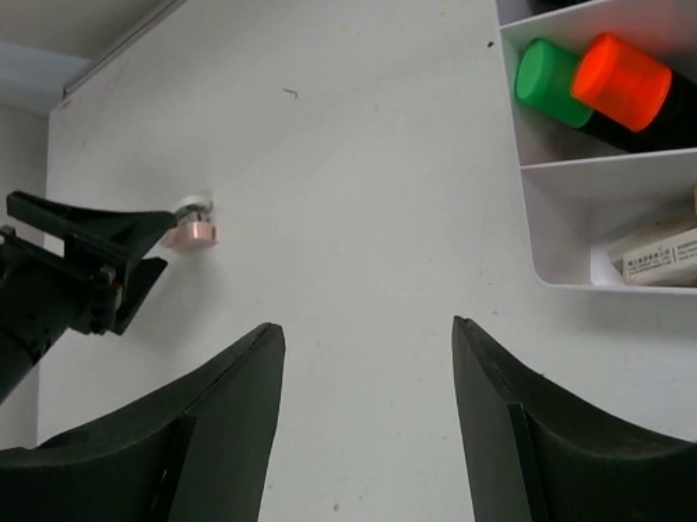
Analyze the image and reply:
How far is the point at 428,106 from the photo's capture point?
36.7cm

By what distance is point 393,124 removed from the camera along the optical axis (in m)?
0.39

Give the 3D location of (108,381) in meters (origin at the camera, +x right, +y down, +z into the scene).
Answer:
(-0.263, 0.133, 0.622)

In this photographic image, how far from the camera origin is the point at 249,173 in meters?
0.49

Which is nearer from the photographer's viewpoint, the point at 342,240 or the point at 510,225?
the point at 510,225

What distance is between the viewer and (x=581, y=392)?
11.13 inches

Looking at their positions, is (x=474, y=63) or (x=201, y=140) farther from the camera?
(x=201, y=140)

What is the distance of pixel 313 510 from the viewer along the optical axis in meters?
0.40

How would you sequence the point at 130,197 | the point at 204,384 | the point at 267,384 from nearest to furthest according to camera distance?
the point at 204,384 → the point at 267,384 → the point at 130,197

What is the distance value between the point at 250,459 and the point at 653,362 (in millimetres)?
226

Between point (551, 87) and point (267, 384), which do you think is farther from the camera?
point (551, 87)

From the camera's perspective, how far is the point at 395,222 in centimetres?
37.6

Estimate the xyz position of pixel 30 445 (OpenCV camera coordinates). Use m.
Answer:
(-0.428, 0.249, 0.768)

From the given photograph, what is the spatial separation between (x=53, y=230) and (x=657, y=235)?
40.1 centimetres

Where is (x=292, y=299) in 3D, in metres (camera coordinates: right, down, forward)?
(-0.043, 0.030, 0.437)

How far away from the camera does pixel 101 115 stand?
0.70m

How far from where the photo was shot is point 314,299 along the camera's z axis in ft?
1.38

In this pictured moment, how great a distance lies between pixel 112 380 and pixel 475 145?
1.575 ft

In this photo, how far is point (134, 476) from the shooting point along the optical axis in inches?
2.50

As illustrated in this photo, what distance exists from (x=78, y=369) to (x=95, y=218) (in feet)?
1.01

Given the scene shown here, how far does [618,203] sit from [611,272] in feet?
0.12

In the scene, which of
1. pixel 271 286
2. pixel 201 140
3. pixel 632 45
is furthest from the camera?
pixel 201 140

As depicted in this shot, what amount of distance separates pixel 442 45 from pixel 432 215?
0.12 metres
